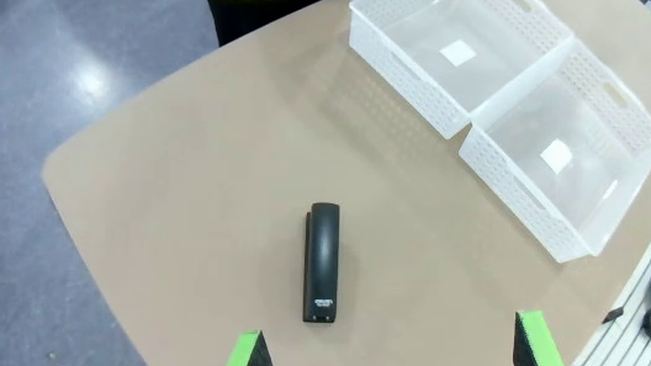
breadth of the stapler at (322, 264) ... 3.3 cm
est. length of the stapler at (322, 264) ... 11.6 cm
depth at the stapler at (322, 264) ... 42.1 cm
